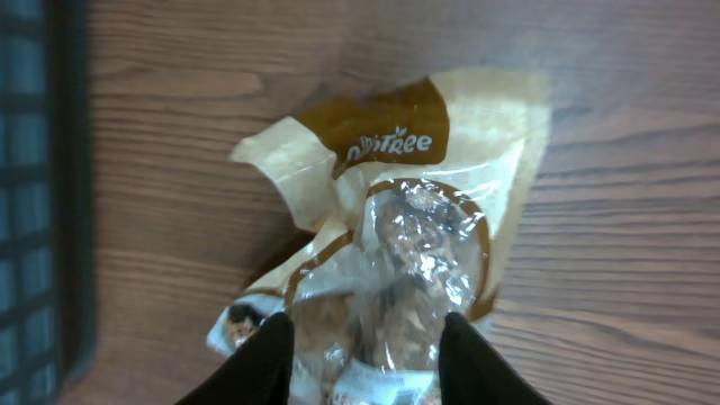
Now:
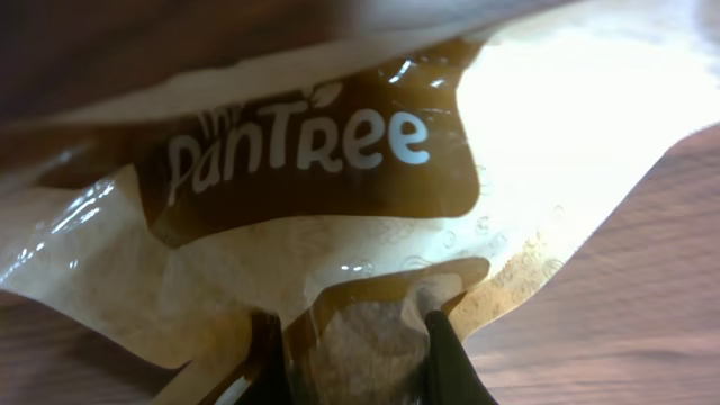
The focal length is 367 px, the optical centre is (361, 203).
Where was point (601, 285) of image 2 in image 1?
[578, 273]
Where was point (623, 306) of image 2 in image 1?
[593, 292]
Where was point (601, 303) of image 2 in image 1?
[579, 286]
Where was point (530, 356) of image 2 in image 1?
[537, 314]
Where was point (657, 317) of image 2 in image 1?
[617, 307]
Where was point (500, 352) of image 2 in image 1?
[519, 306]
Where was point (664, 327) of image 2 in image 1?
[623, 316]
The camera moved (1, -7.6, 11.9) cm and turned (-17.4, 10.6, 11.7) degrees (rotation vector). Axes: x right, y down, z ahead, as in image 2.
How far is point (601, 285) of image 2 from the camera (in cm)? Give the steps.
In image 1: (578, 273)
Lens distortion: small
Corrected for the turn = (578, 273) rotated by (17.4, -10.6, -11.7) degrees = (493, 125)
Shift in y = 125 - 285 = -160 px
Pixels from centre = 125 - 203 = -78 px
Depth = (focal length · move down - pixels from centre · move ahead) / shift = (367 · (-7.6) - (-78) · 11.9) / (-160) = (-2789.2 - (-928.2)) / (-160) = -1861 / (-160) = 11.6 cm
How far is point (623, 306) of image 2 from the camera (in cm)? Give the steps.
In image 1: (593, 292)
Lens distortion: small
Corrected for the turn = (593, 292) rotated by (17.4, -10.6, -11.7) degrees = (507, 139)
Shift in y = 139 - 306 = -167 px
Pixels from centre = 139 - 203 = -64 px
Depth = (focal length · move down - pixels from centre · move ahead) / shift = (367 · (-7.6) - (-64) · 11.9) / (-167) = (-2789.2 - (-761.6)) / (-167) = -2027.6 / (-167) = 12.1 cm
